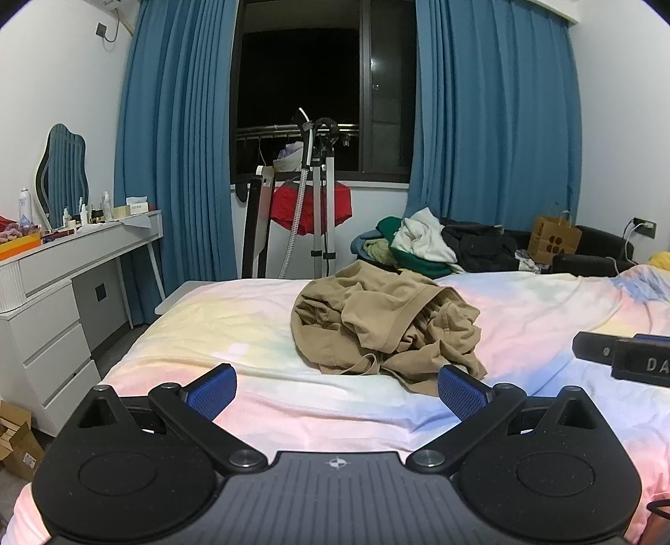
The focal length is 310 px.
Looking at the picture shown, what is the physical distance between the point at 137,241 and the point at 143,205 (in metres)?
0.334

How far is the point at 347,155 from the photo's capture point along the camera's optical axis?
1848 millimetres

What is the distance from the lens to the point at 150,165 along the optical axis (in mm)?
1776

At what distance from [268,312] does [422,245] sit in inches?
34.97

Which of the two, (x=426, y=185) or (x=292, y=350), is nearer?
(x=292, y=350)

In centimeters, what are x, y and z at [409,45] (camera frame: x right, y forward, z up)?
(46.5, 154.7, 159.1)

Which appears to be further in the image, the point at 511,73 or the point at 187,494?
the point at 511,73

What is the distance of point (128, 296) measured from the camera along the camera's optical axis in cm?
194.8

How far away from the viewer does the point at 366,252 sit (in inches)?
61.47

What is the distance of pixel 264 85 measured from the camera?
5.769 feet

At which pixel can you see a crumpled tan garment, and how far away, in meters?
[387,329], 0.415 meters

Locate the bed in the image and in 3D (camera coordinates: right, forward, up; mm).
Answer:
[235, 336], at (-184, 533, -84)

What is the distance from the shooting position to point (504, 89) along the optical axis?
4.621 feet

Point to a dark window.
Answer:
(302, 92)

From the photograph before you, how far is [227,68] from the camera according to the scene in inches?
60.50

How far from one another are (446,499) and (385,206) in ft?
6.091

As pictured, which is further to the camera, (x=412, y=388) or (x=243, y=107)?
(x=243, y=107)

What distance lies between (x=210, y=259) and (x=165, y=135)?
0.944 m

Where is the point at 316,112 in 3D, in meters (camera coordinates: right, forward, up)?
(-0.142, 1.803, 1.139)

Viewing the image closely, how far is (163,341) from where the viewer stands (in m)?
0.515

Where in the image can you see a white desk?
[63,268]
